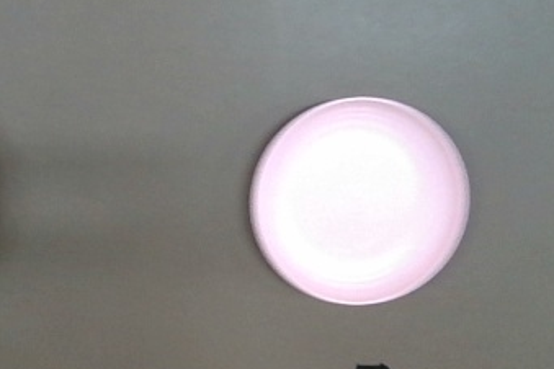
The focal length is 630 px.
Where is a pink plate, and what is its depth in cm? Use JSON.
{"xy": [361, 182], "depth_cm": 59.7}
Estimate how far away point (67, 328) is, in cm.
62.8
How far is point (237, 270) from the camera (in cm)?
61.8
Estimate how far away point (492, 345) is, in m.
0.62
